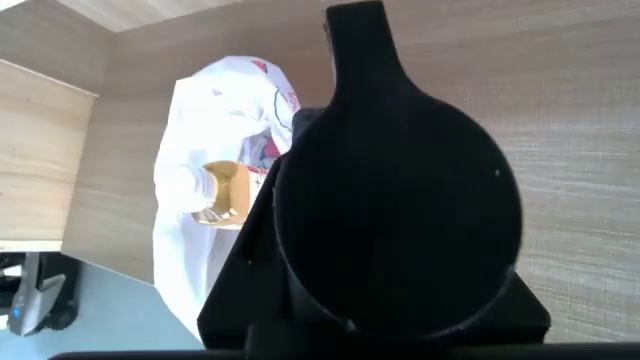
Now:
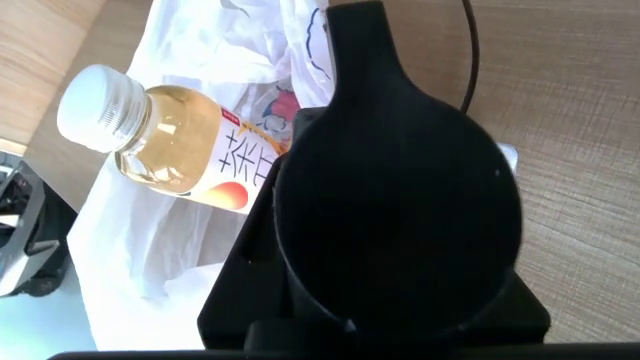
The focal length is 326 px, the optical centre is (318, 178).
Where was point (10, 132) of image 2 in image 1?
[46, 233]
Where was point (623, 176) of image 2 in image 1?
[491, 134]
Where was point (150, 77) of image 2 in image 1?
[176, 157]
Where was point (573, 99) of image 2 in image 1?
[453, 95]
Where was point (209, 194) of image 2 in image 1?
hidden
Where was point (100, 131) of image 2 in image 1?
[193, 200]
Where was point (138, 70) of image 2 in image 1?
[167, 155]
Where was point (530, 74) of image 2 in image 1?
[425, 85]
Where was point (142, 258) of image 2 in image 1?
[204, 288]
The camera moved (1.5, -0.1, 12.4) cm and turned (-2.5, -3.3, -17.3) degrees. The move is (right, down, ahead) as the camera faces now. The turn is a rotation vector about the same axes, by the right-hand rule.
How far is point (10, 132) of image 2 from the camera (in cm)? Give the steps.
In image 1: (46, 233)
Lens distortion: small
Corrected for the turn = (46, 233) rotated by (2.5, 3.3, 17.3) degrees = (75, 140)
Shift in x = 75 − 10 = 65 px
Pixels from centre = 75 − 318 = -243 px
Depth = (focal length × move right − pixels from centre × move ahead) ÷ shift = (326 × 1.5 − (-243) × 12.4) ÷ 65 = (489 − (-3013.2)) ÷ 65 = 3502.2 ÷ 65 = 53.9 cm
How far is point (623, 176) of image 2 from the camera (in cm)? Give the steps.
In image 1: (491, 134)
Lens distortion: small
Corrected for the turn = (491, 134) rotated by (2.5, 3.3, 17.3) degrees = (524, 176)
Shift in x = 524 − 623 = -99 px
Pixels from centre = 524 − 318 = 206 px
Depth = (focal length × move right − pixels from centre × move ahead) ÷ shift = (326 × 1.5 − 206 × 12.4) ÷ (-99) = (489 − 2554.4) ÷ (-99) = -2065.4 ÷ (-99) = 20.9 cm
